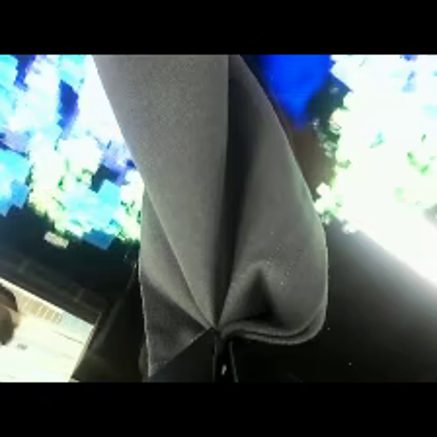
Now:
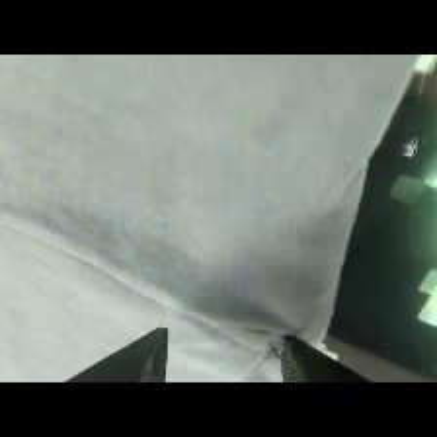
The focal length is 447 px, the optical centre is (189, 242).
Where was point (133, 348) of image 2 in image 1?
on the gripper
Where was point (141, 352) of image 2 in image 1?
on the gripper
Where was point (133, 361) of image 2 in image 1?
on the gripper
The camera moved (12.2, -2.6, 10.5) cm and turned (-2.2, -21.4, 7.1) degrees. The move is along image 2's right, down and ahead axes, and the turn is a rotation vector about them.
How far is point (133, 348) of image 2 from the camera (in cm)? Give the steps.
Match in image 1: it moves with the camera, so can't triangulate
Depth by eye ≈ 14.0 cm
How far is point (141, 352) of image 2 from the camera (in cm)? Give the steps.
Match in image 1: it moves with the camera, so can't triangulate
Depth by eye ≈ 13.7 cm
